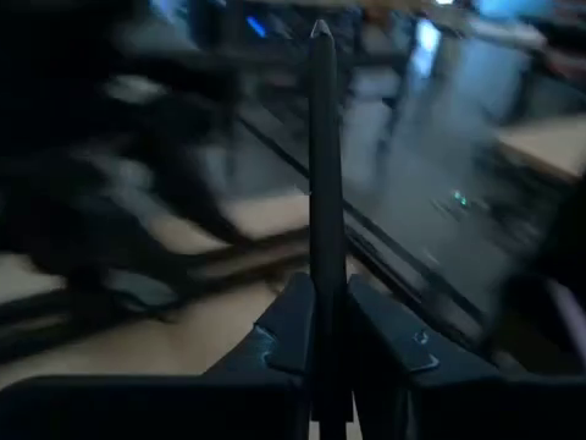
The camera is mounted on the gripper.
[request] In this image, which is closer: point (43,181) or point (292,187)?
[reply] point (43,181)
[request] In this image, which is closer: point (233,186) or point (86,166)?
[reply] point (86,166)
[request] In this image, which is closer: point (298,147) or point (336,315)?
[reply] point (336,315)
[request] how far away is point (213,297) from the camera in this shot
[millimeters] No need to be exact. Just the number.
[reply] 515
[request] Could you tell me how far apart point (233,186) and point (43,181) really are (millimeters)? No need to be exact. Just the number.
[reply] 2161
